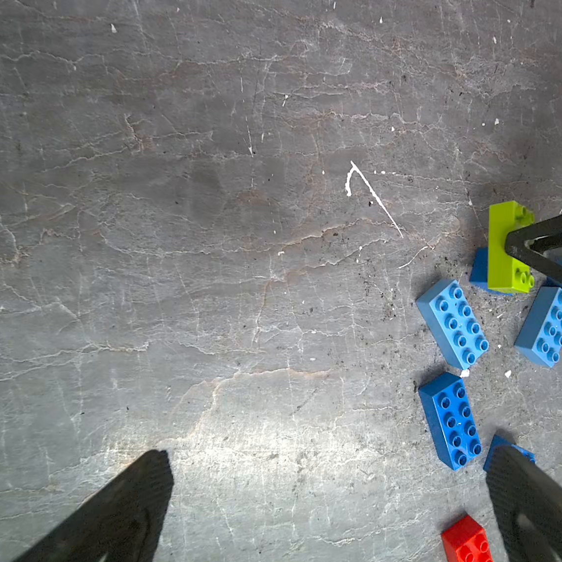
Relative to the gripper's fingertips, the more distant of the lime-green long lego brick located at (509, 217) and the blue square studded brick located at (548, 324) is the blue square studded brick.
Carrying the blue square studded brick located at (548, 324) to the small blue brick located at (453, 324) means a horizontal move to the left in the frame.
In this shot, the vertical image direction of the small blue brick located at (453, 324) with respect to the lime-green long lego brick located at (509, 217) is down.
